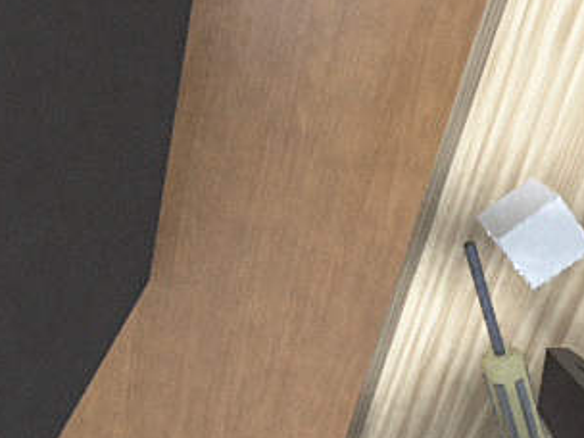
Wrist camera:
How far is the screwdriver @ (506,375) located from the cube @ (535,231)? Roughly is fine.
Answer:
7 cm.
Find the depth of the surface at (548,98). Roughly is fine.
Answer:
22 cm.
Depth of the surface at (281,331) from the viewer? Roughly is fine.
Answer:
129 cm.
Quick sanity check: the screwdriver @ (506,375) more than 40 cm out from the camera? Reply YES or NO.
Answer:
NO.
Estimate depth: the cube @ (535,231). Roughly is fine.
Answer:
21 cm.
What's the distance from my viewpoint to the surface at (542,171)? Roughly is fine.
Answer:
23 cm.
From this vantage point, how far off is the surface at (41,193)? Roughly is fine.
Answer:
53 cm.
